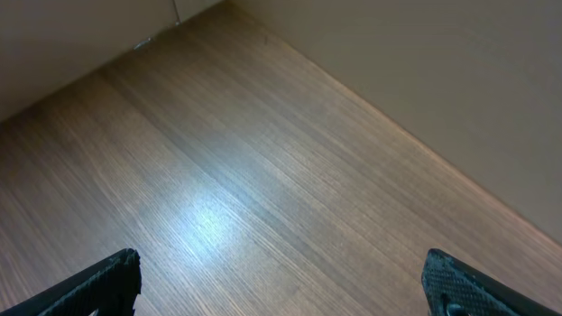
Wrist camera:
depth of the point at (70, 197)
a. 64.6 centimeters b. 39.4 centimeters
b. 39.4 centimeters
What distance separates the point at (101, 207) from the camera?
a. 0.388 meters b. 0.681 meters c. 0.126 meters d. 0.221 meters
a. 0.388 meters
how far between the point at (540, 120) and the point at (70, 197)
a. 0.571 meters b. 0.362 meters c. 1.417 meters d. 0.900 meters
a. 0.571 meters
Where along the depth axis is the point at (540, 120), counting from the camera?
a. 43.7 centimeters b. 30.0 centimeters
b. 30.0 centimeters
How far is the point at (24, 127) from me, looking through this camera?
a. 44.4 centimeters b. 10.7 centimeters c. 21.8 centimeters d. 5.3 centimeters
a. 44.4 centimeters
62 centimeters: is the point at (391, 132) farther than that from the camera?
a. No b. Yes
a. No
